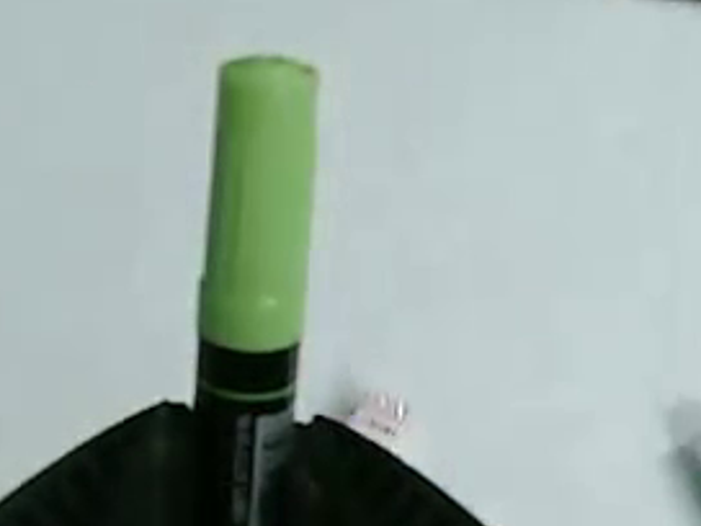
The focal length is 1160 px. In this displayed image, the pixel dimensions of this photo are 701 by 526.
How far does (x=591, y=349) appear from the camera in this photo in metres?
0.39

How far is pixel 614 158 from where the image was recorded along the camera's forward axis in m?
0.42

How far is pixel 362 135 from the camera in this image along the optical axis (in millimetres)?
418

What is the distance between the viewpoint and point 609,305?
39.9 centimetres

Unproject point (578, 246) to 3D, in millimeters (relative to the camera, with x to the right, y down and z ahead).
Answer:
(79, -6, 408)

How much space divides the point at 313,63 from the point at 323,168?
45 millimetres

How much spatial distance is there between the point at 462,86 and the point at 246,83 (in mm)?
310

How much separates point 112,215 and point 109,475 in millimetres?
280

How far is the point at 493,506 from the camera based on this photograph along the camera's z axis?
14.41 inches

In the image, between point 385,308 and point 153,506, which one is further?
point 385,308

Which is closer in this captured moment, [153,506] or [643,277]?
[153,506]

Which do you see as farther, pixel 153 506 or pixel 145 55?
pixel 145 55

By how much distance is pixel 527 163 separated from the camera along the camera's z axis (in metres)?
0.42

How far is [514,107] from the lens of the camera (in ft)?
1.41

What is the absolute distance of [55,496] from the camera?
0.390ft

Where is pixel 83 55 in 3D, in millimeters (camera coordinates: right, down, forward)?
(-97, -76, 421)

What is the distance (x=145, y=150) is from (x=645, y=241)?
0.18 metres
